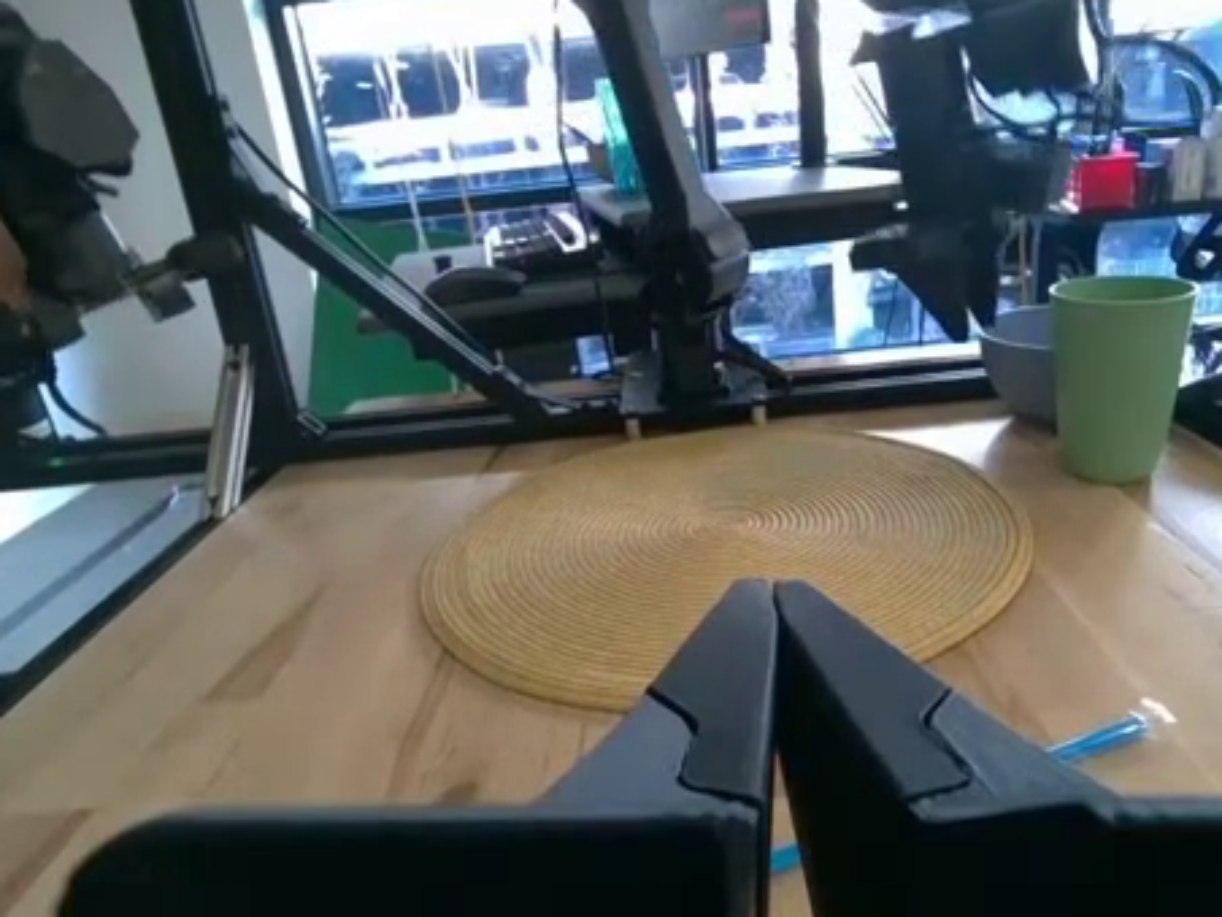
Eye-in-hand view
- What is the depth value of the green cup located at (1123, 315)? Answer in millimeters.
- ~521 millimeters
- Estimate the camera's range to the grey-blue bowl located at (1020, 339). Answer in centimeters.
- ~68.9 centimeters
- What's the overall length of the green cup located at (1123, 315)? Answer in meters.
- ~0.137 meters
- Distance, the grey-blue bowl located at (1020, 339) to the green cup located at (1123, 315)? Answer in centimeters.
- ~16.8 centimeters
